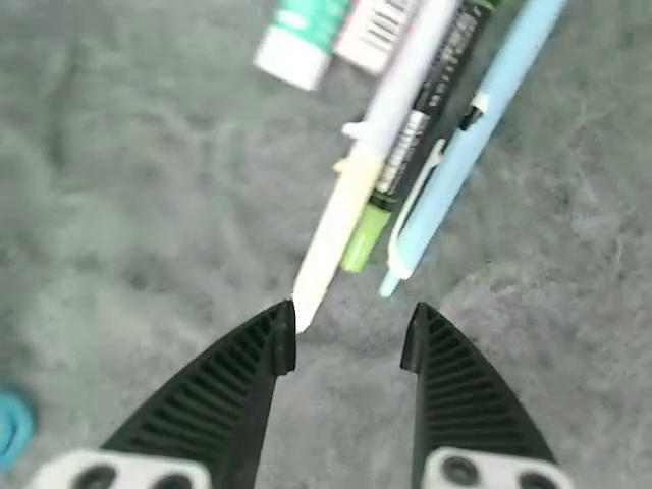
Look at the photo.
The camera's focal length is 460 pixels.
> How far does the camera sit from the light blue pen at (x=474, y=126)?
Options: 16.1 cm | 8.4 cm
16.1 cm
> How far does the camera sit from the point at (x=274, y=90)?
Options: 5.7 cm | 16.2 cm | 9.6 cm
16.2 cm
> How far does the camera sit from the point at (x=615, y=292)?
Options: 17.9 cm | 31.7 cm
17.9 cm
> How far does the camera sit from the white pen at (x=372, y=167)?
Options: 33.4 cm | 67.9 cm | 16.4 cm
16.4 cm
